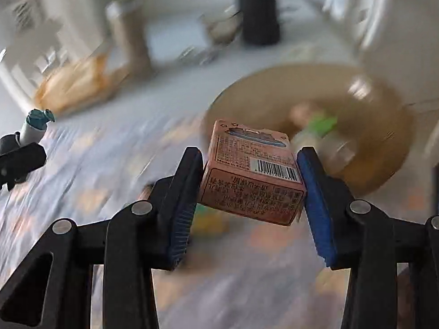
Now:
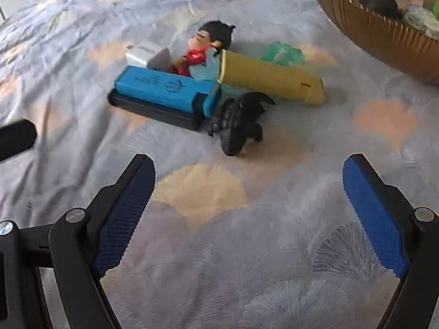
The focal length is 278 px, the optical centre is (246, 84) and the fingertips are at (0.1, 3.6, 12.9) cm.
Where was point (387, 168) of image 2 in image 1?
[265, 271]
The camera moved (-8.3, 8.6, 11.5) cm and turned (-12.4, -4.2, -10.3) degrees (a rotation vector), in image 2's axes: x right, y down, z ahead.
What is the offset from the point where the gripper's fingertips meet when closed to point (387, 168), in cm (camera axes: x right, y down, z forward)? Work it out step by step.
In image 1: (265, 271)
Lens distortion: too large to triangulate
Depth ≈ 15.8 cm
Right of the camera ≈ 9.2 cm
Down from the camera ≈ 5.5 cm
From the fingertips = (right, down, depth) − fingertips = (9.2, 5.5, 15.8) − (0.1, 3.6, 12.9) = (9.1, 1.9, 2.9) cm
If I closed now, would that point be between the fingertips? no
